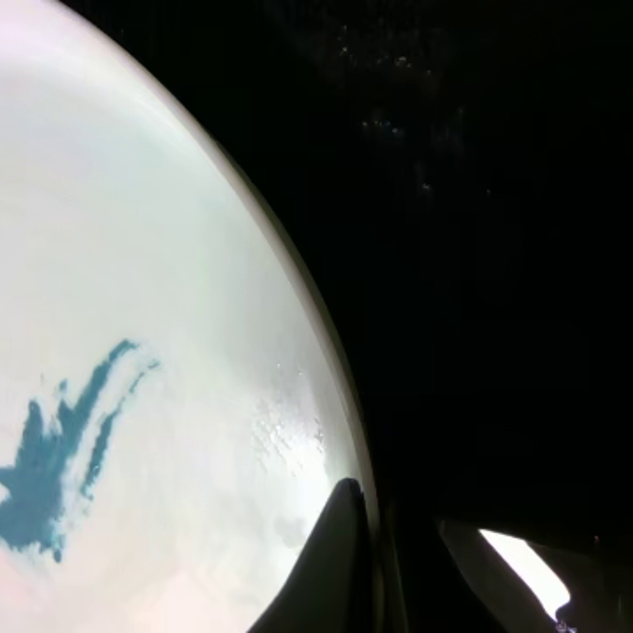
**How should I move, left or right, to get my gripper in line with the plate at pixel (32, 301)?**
I'd say left.

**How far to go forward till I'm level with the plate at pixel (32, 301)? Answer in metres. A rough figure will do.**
About 0.03 metres.

